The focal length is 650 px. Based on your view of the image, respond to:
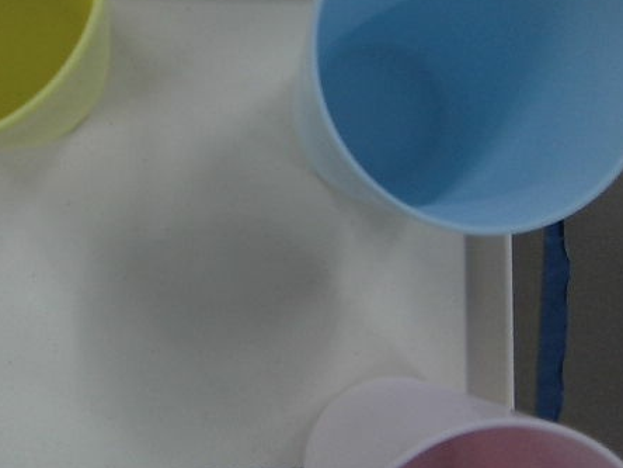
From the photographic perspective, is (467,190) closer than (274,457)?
Yes

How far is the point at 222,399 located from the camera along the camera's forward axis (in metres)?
0.211

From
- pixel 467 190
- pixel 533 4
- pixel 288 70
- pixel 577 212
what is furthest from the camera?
pixel 577 212

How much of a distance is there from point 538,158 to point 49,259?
0.146m

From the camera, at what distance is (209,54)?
208 mm

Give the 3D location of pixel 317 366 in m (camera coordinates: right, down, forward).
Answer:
(0.002, 0.043, 0.217)

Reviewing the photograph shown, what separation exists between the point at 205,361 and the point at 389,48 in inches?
4.67

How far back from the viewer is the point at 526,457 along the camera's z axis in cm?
18.3

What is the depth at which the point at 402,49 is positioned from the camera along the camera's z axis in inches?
8.50

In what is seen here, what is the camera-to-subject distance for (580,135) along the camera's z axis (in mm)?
159

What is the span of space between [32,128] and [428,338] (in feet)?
0.468

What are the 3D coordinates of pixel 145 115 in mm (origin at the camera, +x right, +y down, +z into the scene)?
(-53, -38, 205)

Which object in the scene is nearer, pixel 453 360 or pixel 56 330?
pixel 56 330

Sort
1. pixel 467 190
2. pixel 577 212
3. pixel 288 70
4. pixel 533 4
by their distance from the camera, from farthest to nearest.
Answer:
pixel 577 212
pixel 288 70
pixel 467 190
pixel 533 4

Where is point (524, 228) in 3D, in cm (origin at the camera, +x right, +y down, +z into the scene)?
(4.4, -0.1, 14.0)

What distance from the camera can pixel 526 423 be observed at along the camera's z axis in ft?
0.461

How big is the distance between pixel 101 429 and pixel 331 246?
0.307 feet

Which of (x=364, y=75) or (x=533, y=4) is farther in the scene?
(x=364, y=75)

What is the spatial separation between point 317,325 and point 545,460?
7.7cm

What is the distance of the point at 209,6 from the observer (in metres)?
0.208

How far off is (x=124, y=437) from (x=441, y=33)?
160mm

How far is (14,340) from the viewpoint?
199 mm

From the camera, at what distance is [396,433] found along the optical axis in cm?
15.1
